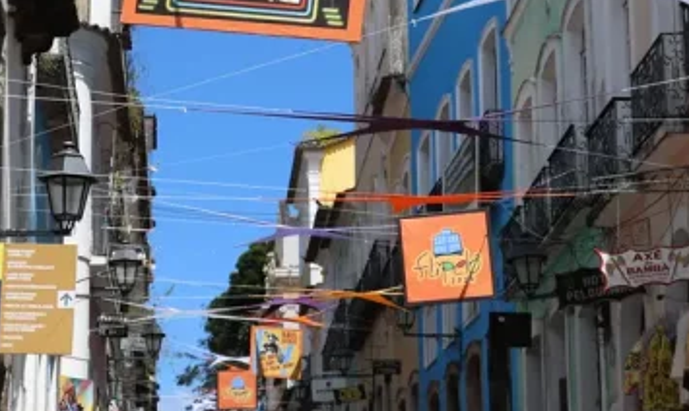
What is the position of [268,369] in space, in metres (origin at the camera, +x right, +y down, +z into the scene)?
(-1.91, 4.14, 50.23)

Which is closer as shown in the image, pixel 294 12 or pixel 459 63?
pixel 294 12

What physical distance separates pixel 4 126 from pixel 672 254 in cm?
974

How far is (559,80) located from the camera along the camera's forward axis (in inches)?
991

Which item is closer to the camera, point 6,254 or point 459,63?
point 6,254

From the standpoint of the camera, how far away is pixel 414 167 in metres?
38.8

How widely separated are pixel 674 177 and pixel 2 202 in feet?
29.5

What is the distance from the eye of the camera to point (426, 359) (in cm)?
3818

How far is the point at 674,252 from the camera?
1820 centimetres

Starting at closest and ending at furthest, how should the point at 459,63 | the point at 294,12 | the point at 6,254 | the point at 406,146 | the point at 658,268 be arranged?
the point at 294,12 → the point at 658,268 → the point at 6,254 → the point at 459,63 → the point at 406,146

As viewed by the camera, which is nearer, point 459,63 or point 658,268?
point 658,268

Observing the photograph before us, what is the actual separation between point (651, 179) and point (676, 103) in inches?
62.6

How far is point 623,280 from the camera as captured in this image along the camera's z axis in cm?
1807

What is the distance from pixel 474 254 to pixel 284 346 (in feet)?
86.4

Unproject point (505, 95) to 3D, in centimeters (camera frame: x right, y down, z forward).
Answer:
(238, -162, 2934)

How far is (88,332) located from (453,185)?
13864 mm

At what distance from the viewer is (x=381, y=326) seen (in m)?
45.6

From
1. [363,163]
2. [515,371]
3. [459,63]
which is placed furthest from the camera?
[363,163]

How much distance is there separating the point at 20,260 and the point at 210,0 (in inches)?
377

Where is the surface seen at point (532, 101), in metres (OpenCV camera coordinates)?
(2.56, -1.41, 27.04)

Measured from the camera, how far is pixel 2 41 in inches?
954

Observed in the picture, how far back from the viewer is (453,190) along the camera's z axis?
31.1 meters

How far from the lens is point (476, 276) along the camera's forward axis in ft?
82.2
